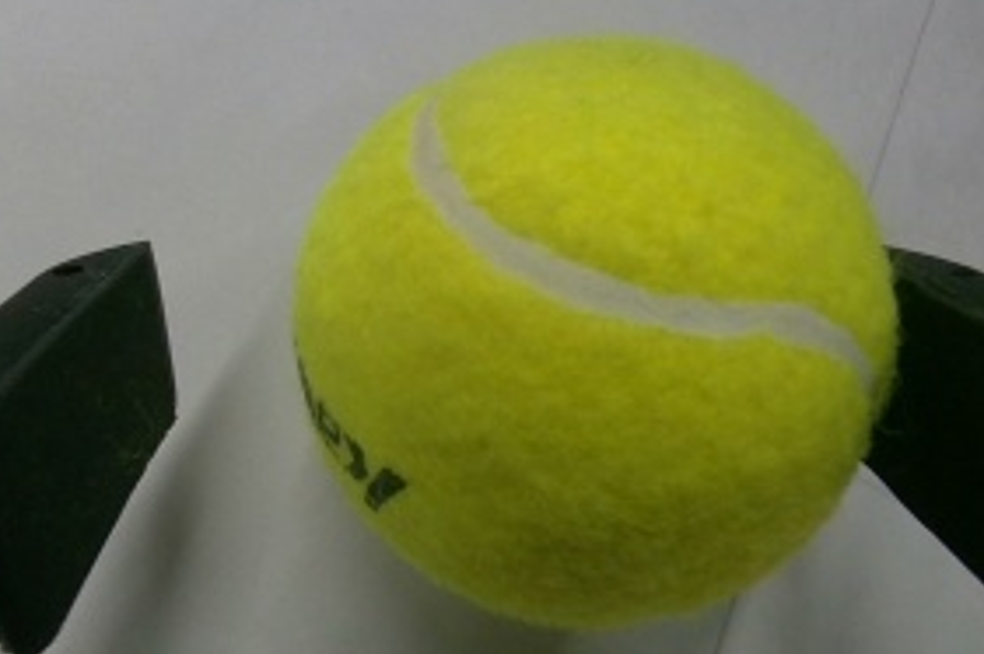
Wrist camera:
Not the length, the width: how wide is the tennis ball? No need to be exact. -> Something like 5 cm.
